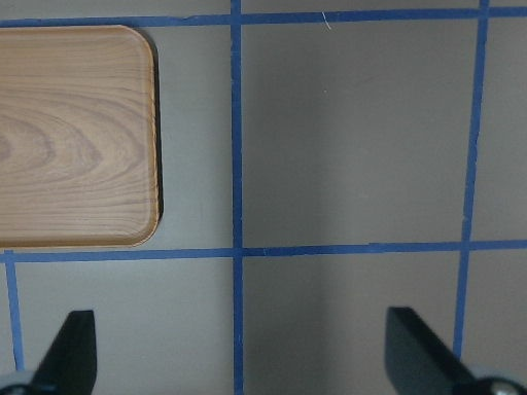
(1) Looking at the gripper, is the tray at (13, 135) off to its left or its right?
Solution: Left.
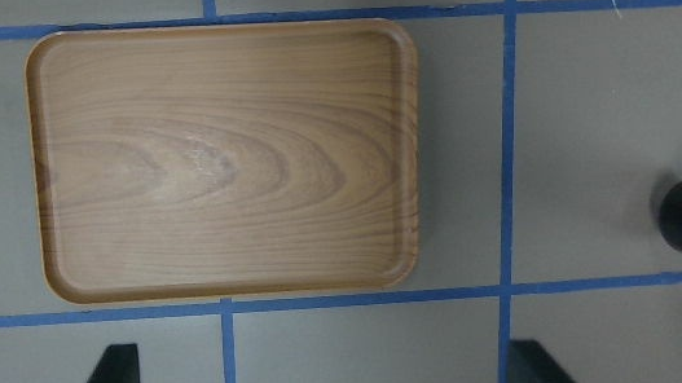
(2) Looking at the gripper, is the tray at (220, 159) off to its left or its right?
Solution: Left.
